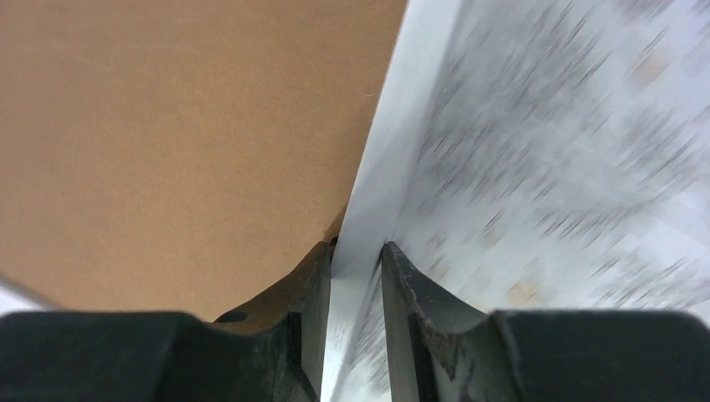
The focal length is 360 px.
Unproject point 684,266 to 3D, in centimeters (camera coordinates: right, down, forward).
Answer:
(12.4, 2.3, 13.6)

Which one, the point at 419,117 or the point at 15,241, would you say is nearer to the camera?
the point at 419,117

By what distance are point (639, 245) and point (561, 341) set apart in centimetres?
14.1

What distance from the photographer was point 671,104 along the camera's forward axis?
0.130 meters

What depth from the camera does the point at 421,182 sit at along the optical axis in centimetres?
15.8

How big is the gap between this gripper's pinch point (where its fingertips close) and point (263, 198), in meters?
0.047

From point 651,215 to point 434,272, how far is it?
0.282 ft

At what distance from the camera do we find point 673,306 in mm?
138

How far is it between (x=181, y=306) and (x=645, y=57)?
0.224 m

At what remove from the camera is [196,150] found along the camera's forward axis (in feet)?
0.533

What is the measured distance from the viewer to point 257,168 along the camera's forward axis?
15.7 centimetres

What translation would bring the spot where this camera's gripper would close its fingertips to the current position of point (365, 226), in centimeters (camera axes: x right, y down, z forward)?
(0.4, -0.9, 0.7)

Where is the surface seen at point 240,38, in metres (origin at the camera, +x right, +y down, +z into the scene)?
(-0.049, -0.069, 0.150)

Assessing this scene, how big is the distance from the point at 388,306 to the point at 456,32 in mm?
114

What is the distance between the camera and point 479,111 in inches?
5.82

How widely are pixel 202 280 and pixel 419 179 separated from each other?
0.371ft

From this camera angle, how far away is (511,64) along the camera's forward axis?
0.467 feet

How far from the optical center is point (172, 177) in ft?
0.550

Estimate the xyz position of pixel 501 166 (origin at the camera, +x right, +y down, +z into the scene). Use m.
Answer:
(0.059, -0.016, 0.148)

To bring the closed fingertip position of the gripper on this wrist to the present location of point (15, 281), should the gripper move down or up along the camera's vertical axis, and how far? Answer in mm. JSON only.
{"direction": "down", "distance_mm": 26}

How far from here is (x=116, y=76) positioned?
167mm

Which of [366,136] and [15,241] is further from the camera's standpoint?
[15,241]

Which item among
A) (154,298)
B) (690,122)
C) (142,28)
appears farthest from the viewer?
(154,298)

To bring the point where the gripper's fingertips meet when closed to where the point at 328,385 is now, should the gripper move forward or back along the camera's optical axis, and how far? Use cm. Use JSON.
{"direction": "back", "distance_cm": 8.1}

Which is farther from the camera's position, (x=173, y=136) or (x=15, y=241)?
(x=15, y=241)

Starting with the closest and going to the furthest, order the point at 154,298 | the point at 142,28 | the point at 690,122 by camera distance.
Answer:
the point at 690,122 → the point at 142,28 → the point at 154,298
